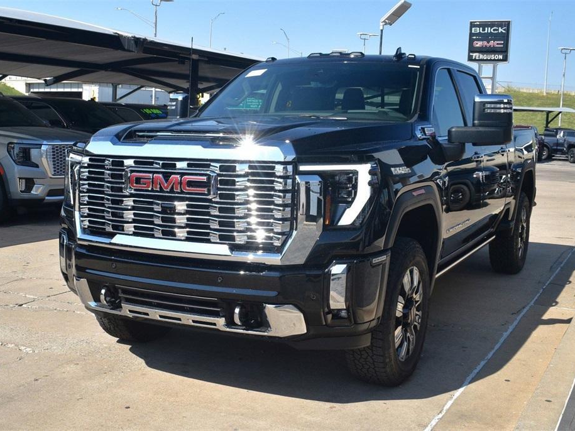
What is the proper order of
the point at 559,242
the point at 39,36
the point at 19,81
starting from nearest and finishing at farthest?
the point at 559,242, the point at 39,36, the point at 19,81

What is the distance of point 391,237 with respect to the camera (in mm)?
3873

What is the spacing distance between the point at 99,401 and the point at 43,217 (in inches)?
301

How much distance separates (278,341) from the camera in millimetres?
3811

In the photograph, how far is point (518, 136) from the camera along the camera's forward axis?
713 cm

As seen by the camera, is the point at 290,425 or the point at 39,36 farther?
the point at 39,36

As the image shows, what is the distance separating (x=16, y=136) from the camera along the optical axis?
10.0m

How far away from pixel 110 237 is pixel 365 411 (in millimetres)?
1716

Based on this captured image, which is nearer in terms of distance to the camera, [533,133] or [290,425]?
[290,425]

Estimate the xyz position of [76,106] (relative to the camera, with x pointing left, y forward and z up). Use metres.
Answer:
(4.18, 14.45, 2.16)

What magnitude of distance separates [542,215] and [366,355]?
988 cm

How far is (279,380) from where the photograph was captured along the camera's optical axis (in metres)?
4.36

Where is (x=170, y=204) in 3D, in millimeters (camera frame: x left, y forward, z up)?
(623, 3893, 59)

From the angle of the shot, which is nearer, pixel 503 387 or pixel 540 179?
pixel 503 387

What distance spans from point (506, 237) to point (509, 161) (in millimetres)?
941

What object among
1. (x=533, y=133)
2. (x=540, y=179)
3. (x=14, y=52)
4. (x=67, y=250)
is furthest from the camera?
(x=540, y=179)

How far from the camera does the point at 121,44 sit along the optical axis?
585 inches

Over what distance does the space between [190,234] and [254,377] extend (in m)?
1.08

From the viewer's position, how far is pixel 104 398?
402 centimetres

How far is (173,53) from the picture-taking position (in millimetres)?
17196

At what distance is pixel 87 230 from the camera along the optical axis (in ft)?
13.9

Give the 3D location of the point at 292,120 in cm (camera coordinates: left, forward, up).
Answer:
(-3, 452, 59)

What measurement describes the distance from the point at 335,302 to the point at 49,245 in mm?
5869
